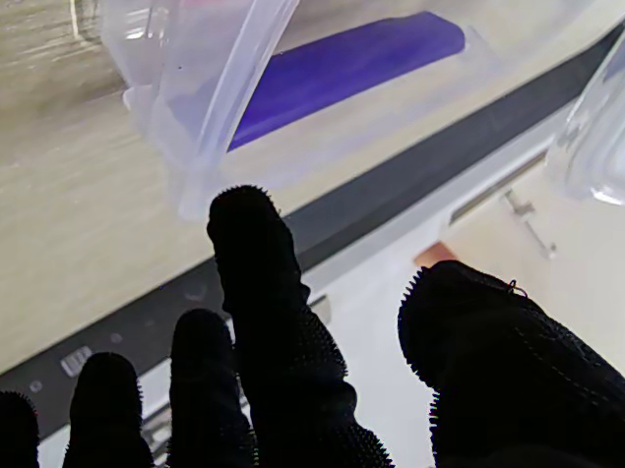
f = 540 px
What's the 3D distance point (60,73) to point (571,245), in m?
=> 0.707 m
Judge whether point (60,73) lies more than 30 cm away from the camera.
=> No
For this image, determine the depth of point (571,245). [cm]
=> 73.9 cm
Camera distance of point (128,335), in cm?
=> 46.0 cm
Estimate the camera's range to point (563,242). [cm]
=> 73.5 cm
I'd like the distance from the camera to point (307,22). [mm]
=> 238 mm
